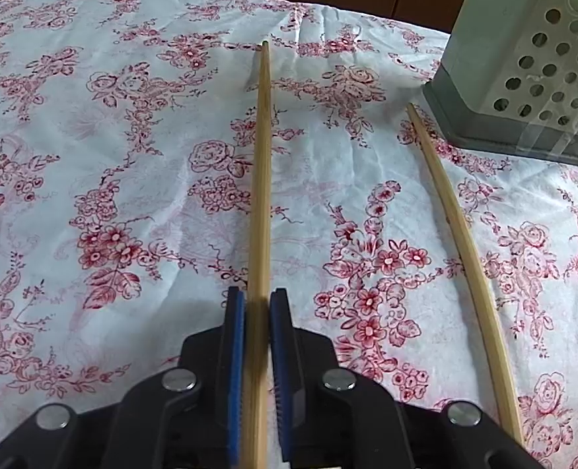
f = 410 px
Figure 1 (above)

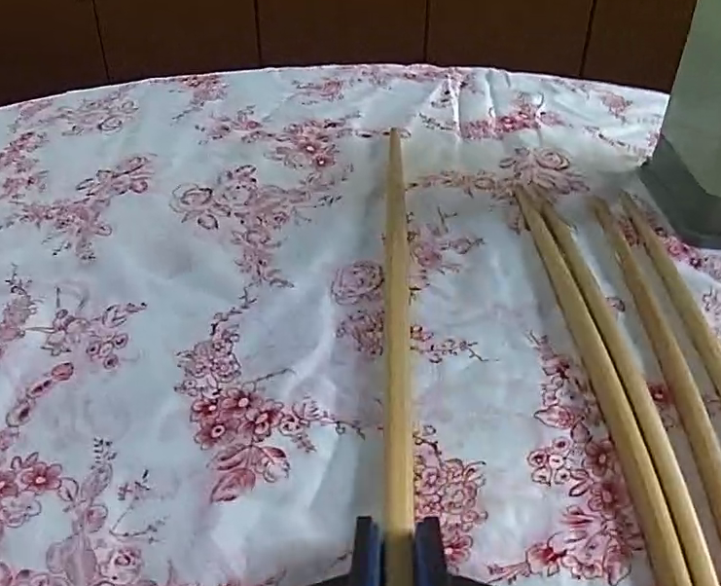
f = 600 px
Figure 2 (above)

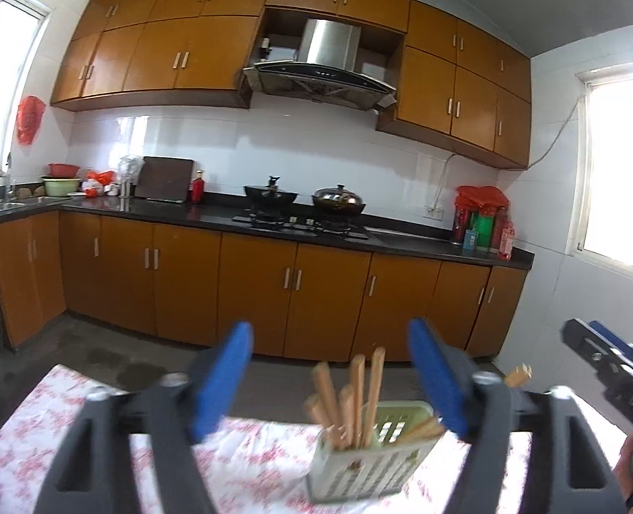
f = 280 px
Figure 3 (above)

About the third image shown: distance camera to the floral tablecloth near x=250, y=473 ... 292 millimeters
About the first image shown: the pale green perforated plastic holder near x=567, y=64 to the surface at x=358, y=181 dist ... 132 millimeters
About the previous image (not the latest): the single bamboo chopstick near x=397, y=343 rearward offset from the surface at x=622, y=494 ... 33 millimeters
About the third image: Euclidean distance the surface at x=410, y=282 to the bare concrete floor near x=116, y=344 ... 1730 millimeters
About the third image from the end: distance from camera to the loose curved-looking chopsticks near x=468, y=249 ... 157 millimeters
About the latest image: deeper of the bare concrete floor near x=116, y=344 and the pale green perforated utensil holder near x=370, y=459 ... the bare concrete floor
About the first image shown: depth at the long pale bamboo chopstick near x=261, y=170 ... 165 millimeters
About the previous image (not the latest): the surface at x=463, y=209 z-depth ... 214 millimeters
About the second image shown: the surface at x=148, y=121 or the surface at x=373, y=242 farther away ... the surface at x=148, y=121
